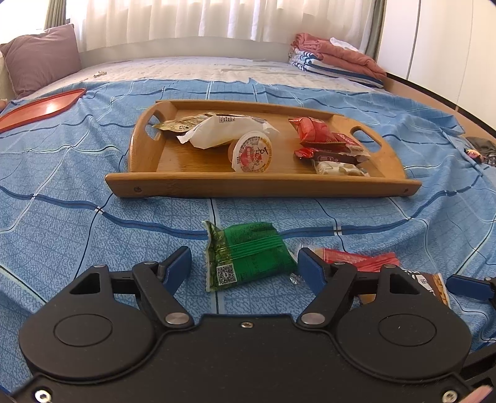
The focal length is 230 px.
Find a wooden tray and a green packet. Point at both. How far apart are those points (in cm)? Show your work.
Wooden tray: pixel (186, 178), depth ≈ 19.5 cm
Green packet: pixel (241, 252), depth ≈ 14.5 cm
Gap across the image ≈ 7.1 cm
Depth gap = 19.5 - 14.5 = 5.0 cm
Straight-line distance = √(gap across the image² + depth gap²) = √(7.1² + 5.0²) = 8.7 cm
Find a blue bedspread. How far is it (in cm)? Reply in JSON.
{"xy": [62, 221], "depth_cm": 15.7}
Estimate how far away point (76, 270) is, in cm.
12.7
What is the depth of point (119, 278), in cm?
8.3
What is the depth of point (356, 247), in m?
0.18
